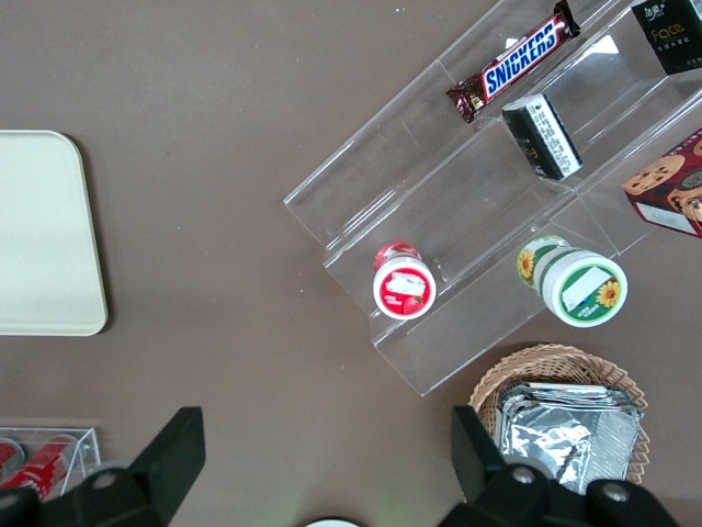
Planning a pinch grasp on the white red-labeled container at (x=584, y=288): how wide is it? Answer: 51 millimeters.
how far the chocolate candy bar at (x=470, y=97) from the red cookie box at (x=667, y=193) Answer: 217 millimeters.
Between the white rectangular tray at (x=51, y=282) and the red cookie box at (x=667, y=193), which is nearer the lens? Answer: The red cookie box.
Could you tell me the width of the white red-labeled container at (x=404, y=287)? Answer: 53 millimeters.
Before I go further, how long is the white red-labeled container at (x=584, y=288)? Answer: 93 millimeters.
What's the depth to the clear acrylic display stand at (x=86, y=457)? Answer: 623 millimeters.
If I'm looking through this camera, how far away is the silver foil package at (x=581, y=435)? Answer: 514 millimeters.
